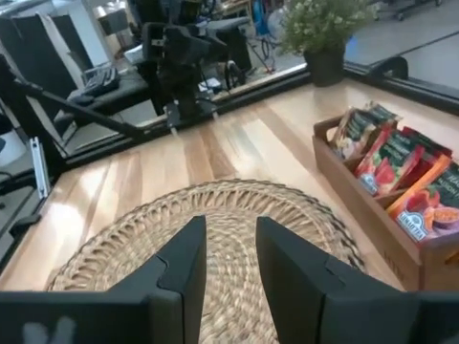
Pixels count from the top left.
> Determine the axial distance between the fingertips and the red strawberry tea sachet at 393,157.
197 millimetres
> Determine the axial distance between the fingertips and the wooden tray at 423,270.
90 millimetres
> How much left-right adjustment before the fingers are lined up with the red strawberry tea sachet at 393,157?
Right 179 millimetres
> Quick one: lateral offset from the jaws to the wooden tray at 423,270?
Right 150 millimetres
